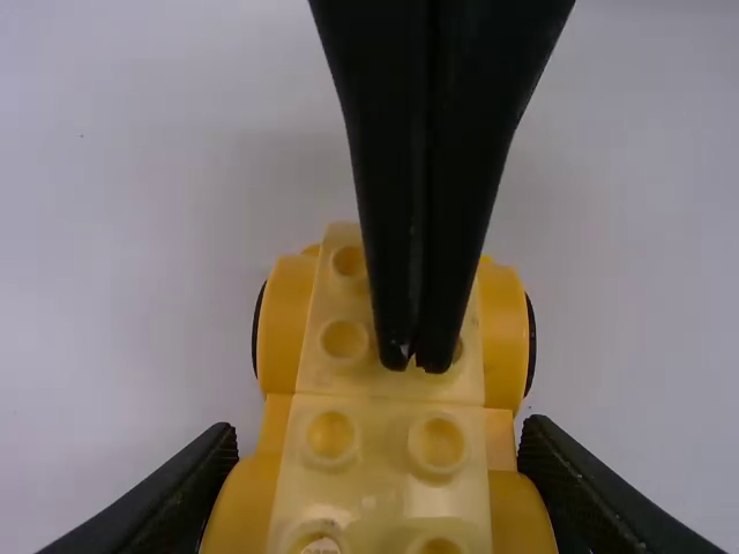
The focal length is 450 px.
3D dist the spot at pixel (x=243, y=180) to the spot at pixel (x=597, y=100) (centimetres):
14.6
range the spot at pixel (x=117, y=365) to the spot at pixel (x=203, y=106) (centimetres):
11.4
sensor-to-spot at pixel (x=597, y=100) distance (centimetres):
18.5
the spot at pixel (x=223, y=423) camera depth (centimetres):
8.4
depth order the spot at pixel (x=243, y=180) vs the spot at pixel (x=554, y=365) - farther:
spot at pixel (x=243, y=180)
the spot at pixel (x=223, y=423) ↔ the spot at pixel (x=17, y=217) distance (centimetres):
12.4
depth to the spot at pixel (x=203, y=106) (centimetres):
18.4
the spot at pixel (x=117, y=365) depth (centimetres):
12.0
